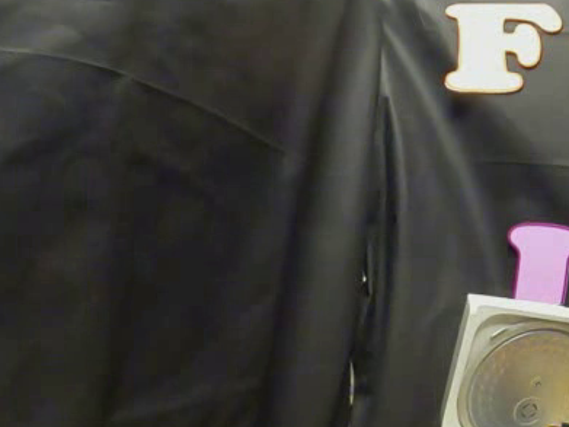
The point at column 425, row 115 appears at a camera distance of 105.4 cm.
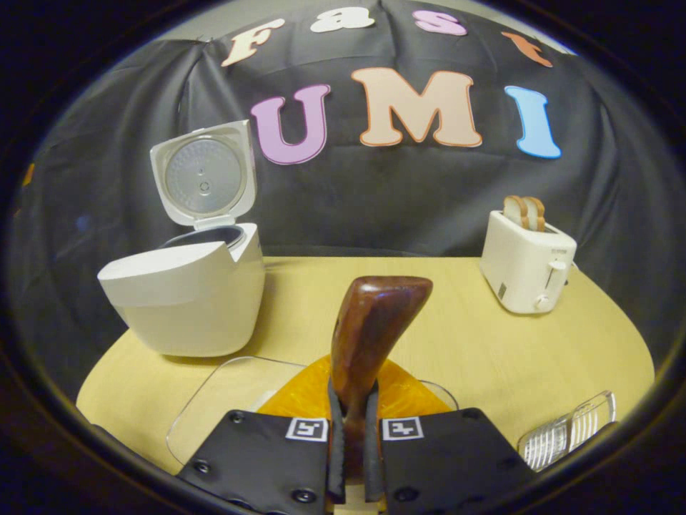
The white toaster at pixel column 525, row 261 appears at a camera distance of 29.9 cm.
